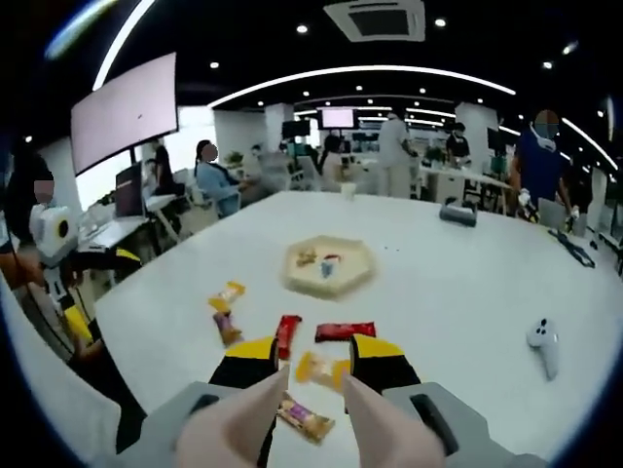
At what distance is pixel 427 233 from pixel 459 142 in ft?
11.990

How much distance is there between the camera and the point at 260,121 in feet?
18.257

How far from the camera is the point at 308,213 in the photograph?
2.777 ft

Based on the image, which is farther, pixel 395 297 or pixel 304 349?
pixel 395 297

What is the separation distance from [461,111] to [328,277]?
623.7 cm

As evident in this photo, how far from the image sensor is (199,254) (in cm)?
56.7

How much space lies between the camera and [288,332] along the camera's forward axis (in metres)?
0.298

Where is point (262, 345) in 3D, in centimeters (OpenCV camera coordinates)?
(-2.6, 5.0, 8.9)

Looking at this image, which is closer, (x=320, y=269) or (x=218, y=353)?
(x=218, y=353)

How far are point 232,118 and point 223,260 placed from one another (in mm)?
5957

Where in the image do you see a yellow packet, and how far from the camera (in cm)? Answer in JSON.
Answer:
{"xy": [315, 369], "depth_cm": 23.6}

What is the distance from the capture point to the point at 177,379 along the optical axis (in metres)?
0.209

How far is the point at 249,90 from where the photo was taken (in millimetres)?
3566

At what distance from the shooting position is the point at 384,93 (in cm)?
441.6

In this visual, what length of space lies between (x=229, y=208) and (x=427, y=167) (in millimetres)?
2703

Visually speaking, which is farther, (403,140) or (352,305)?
(403,140)

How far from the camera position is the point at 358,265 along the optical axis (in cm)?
46.6

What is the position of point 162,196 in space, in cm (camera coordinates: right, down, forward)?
(-176.0, -51.9, 185.4)
